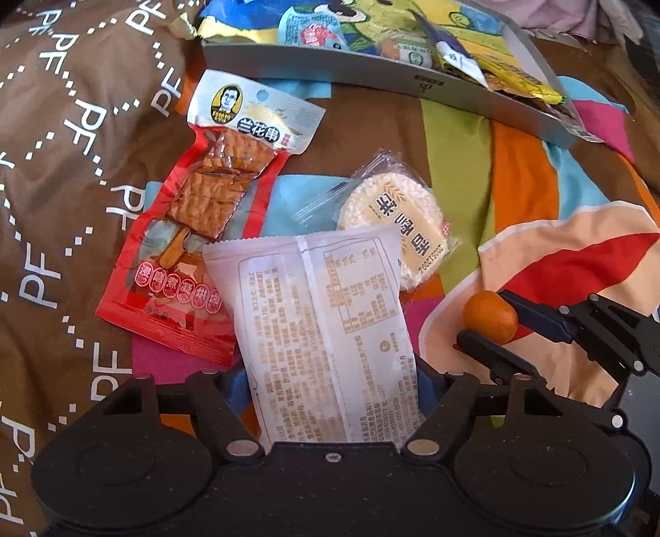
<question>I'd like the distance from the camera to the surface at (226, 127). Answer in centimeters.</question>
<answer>15.5 centimeters</answer>
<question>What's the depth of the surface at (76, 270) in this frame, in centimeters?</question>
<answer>12.7 centimeters</answer>
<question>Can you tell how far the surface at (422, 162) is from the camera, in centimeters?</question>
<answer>20.5 centimeters</answer>
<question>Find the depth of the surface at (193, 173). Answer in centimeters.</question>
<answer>15.3 centimeters</answer>
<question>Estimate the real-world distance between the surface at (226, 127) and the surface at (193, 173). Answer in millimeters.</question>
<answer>33 millimeters</answer>
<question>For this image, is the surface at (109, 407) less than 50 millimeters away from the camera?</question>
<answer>No</answer>
